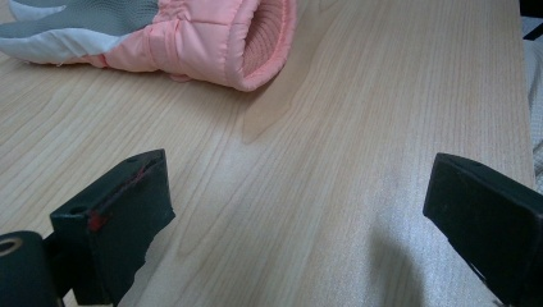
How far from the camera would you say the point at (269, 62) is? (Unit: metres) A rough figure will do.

Its depth is about 0.16 m.

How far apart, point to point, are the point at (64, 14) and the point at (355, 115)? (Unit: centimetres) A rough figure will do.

Around 19 cm.

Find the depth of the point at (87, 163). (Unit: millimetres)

It's 141 mm away.

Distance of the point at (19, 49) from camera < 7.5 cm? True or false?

false

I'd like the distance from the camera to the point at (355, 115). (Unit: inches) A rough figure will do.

I'd say 6 in.

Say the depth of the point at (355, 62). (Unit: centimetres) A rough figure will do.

Looks like 17 cm.

